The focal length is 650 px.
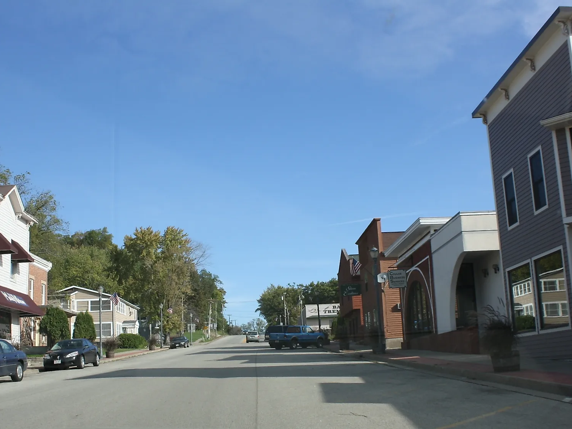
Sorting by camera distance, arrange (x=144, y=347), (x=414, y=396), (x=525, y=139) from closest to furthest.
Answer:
1. (x=414, y=396)
2. (x=525, y=139)
3. (x=144, y=347)

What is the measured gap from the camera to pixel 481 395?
474 inches

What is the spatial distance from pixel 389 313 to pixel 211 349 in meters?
15.5

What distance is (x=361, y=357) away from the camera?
2857cm

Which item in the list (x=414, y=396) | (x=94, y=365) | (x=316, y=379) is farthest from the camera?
(x=94, y=365)

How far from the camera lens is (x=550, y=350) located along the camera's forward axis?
18.2 metres

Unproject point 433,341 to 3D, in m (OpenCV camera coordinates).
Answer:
(6.56, 5.65, 28.96)

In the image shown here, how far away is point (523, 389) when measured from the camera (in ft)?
40.9

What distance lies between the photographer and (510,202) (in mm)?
21491

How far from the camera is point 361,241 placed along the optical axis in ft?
164

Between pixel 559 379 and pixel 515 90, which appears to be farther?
pixel 515 90

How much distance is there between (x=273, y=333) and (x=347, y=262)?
10035mm

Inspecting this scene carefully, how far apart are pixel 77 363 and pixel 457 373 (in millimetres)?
18041

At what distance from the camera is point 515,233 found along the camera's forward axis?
21006mm

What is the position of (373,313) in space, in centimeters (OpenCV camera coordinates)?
(601, 682, 4443)

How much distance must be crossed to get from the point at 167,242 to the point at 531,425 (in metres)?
65.3

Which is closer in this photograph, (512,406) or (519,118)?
(512,406)

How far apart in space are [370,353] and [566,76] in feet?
54.2

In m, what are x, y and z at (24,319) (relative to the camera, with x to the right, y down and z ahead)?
(-16.61, 6.68, 40.59)

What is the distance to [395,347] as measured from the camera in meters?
40.0

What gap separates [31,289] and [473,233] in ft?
96.4

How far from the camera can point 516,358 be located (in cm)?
1452
